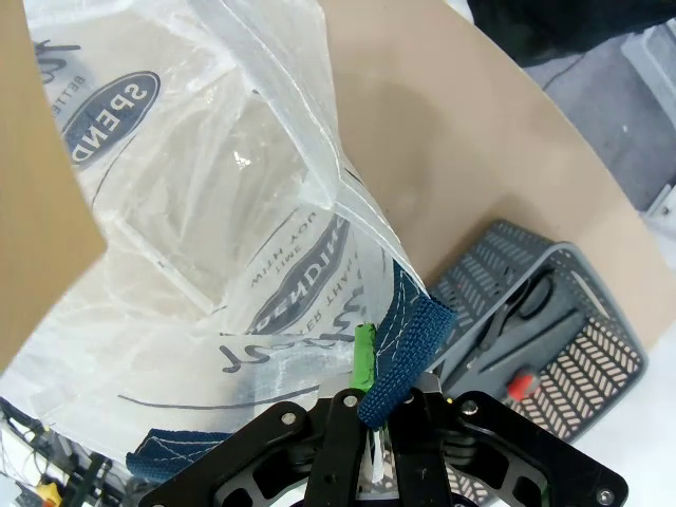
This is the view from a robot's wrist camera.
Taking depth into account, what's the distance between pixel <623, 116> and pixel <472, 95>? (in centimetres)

129.8 centimetres

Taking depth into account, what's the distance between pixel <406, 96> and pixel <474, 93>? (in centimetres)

6.9 centimetres

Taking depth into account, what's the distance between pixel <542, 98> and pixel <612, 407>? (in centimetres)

34.5 centimetres

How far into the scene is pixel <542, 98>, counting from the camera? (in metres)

0.327 metres

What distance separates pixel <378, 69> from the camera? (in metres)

0.334 metres

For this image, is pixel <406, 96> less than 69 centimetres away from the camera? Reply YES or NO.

YES

